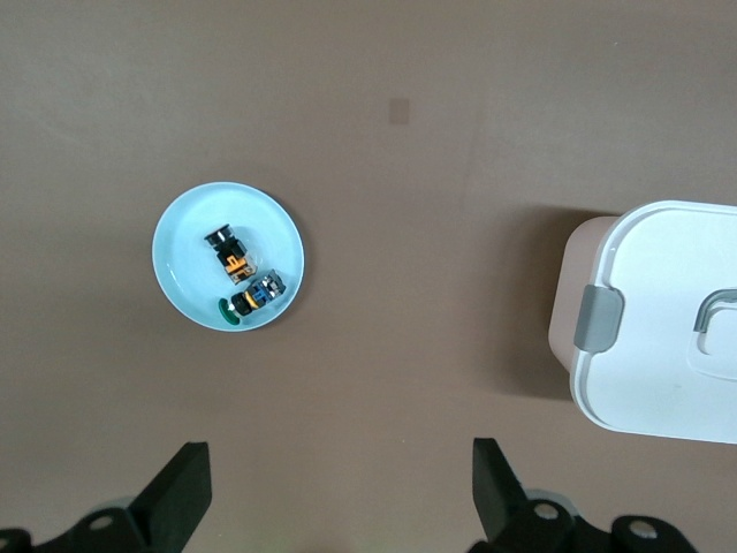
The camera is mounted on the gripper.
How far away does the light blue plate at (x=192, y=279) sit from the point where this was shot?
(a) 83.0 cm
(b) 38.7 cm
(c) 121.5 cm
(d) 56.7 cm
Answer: d
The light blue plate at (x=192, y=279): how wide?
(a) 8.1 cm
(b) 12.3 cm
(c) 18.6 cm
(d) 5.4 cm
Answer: c
